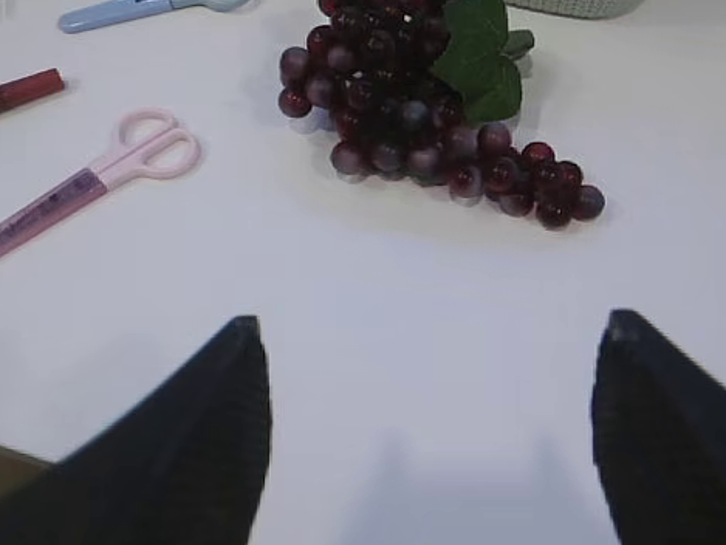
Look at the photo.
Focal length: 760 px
(1) Operator question: is the pink scissors seen at (126, 164) to the gripper's left in this view?
Solution: yes
(2) Estimate depth: the pink scissors seen at (126, 164). (Unit: inches)
Solution: approx. 16.2 inches
